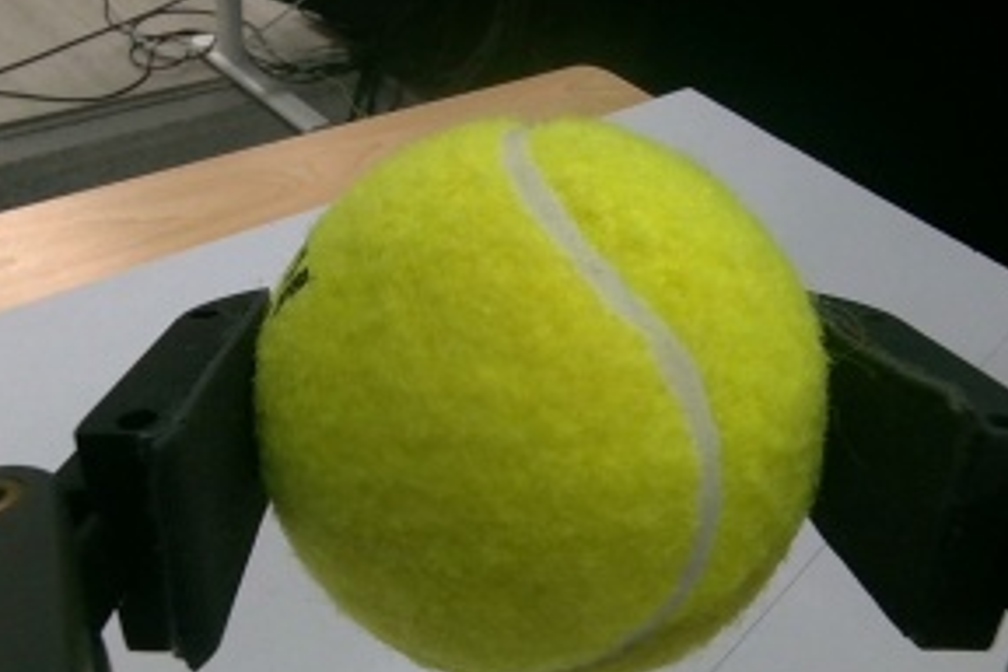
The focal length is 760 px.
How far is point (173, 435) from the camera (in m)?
0.07
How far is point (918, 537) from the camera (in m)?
0.08
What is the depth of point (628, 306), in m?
0.07
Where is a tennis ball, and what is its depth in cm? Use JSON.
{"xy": [537, 390], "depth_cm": 7.3}
